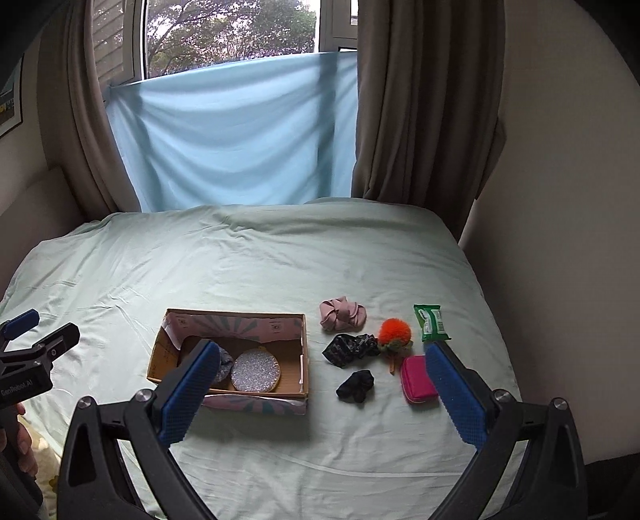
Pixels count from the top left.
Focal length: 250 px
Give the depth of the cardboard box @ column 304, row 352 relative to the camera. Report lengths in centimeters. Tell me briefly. Maybe 41.3 centimetres.
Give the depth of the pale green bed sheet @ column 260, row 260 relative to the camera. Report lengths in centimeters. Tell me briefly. Maybe 70.5 centimetres.
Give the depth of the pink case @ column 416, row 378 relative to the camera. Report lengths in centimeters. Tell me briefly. Maybe 42.9 centimetres.
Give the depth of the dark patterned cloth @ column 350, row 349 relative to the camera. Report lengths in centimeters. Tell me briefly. Maybe 48.5 centimetres.
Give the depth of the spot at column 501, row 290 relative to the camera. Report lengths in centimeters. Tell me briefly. Maybe 71.1 centimetres.
